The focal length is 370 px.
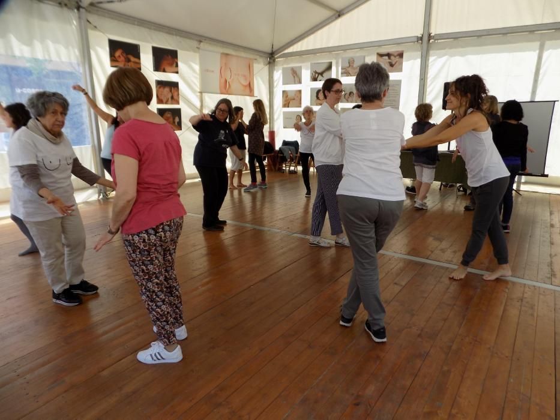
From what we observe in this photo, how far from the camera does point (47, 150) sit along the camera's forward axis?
242 centimetres

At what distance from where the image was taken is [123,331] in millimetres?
2366

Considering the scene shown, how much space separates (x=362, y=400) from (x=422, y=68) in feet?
25.5

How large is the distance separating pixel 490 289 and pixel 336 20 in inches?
307

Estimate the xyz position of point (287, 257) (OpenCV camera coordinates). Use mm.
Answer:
(71, 466, 3631)

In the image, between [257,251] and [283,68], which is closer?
[257,251]

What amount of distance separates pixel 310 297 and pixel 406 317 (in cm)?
70

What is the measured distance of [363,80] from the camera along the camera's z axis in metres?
2.00

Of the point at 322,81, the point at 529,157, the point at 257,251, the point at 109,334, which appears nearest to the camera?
the point at 109,334

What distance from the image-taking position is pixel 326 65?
30.3ft

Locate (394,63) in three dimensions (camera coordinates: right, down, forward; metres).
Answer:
(2.56, -3.29, 8.33)

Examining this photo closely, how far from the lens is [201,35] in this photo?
25.7 ft

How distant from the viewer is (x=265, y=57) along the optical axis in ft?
32.1

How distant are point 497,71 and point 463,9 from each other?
1403 mm

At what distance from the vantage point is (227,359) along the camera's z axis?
6.88 feet

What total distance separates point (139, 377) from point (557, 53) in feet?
27.6

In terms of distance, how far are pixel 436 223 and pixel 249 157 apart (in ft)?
11.9

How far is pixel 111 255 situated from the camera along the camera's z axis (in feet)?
12.2

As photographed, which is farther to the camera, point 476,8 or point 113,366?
point 476,8

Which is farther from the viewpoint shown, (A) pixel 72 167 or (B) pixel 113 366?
(A) pixel 72 167

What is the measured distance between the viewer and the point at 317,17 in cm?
862

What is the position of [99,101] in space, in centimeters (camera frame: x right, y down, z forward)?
(-308, -186, 637)

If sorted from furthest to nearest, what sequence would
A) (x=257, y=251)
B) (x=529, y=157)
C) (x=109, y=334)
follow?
1. (x=529, y=157)
2. (x=257, y=251)
3. (x=109, y=334)
